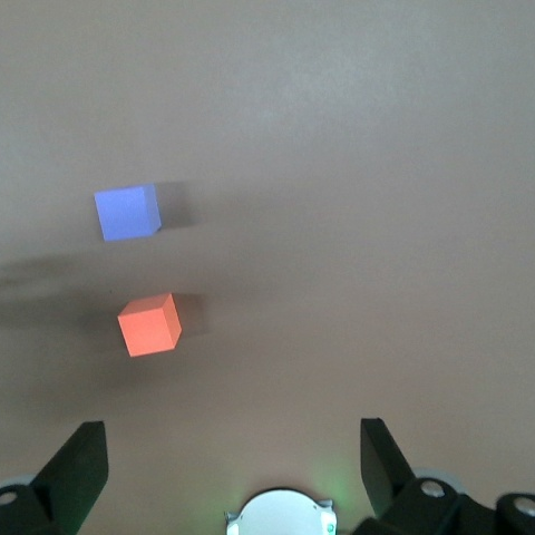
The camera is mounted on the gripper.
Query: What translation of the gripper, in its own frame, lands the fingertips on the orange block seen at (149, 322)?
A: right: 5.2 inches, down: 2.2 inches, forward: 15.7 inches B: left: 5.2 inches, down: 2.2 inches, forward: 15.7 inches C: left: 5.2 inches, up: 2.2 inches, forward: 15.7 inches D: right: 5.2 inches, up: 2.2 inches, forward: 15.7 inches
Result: B
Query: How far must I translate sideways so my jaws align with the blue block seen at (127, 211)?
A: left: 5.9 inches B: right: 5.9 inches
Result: A
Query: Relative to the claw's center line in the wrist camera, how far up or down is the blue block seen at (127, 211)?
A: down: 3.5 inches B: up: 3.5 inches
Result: B
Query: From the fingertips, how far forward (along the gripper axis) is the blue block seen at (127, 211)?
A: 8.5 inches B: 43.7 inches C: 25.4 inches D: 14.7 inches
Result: D
